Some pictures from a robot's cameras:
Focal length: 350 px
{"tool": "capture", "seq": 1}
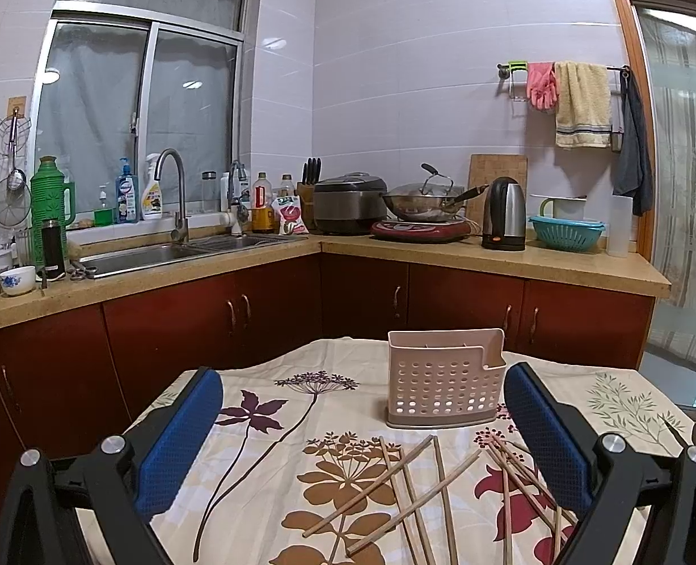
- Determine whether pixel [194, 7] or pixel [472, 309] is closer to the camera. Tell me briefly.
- Out of pixel [194, 7] and pixel [472, 309], closest to the camera is pixel [472, 309].
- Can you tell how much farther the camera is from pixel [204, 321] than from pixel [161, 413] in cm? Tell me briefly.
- Pixel [204, 321] sits deeper in the scene than pixel [161, 413], by 83.5 cm.
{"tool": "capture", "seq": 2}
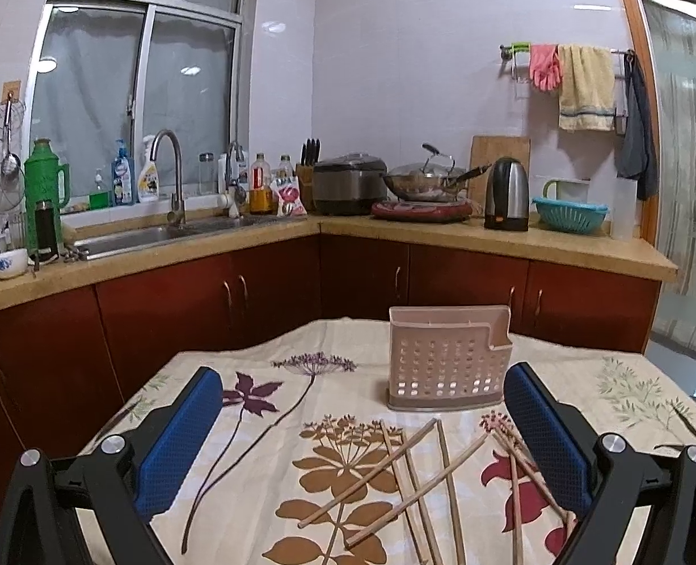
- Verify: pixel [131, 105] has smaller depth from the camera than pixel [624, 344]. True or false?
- false
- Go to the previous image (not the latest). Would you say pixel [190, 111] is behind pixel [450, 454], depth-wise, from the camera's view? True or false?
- true
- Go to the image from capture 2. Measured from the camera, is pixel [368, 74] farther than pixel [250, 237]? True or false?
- true
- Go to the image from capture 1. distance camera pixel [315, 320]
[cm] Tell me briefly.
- The depth of pixel [315, 320] is 132.1 cm.
